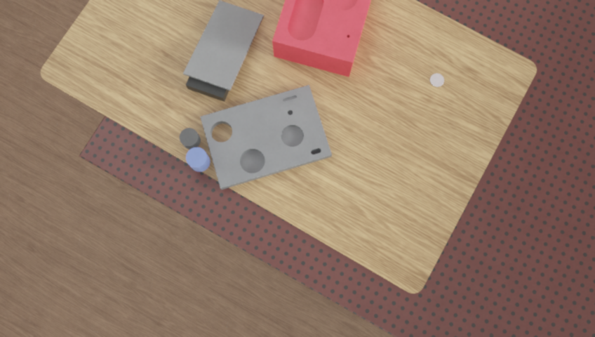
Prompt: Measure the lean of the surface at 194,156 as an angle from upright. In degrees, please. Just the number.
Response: 90

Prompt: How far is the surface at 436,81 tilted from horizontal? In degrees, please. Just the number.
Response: 0

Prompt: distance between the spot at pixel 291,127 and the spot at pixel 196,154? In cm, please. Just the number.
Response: 15

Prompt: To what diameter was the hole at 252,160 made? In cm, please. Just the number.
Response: 4

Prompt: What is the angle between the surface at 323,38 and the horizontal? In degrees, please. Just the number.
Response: 0

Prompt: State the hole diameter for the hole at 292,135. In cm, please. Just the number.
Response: 3

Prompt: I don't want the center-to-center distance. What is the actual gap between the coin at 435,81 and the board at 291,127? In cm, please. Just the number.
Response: 18

